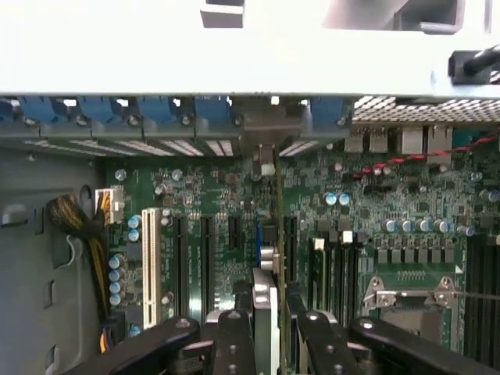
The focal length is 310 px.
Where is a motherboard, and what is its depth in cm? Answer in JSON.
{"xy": [377, 238], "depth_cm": 23.4}
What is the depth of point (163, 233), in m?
0.227
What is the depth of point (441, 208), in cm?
23.5
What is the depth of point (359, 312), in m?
0.235
